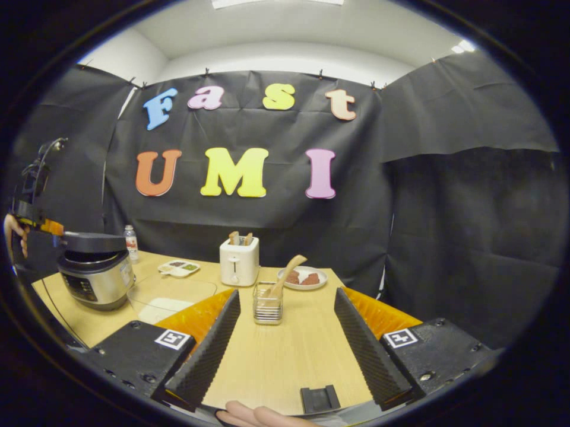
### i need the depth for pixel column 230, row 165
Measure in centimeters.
97.1 centimeters

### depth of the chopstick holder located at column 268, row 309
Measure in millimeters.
407 millimeters

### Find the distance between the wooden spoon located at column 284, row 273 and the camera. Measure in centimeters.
47.0 centimeters

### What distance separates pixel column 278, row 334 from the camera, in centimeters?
35.9 centimeters

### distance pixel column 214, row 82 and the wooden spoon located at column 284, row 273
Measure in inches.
51.6 inches

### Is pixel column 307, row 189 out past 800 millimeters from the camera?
yes

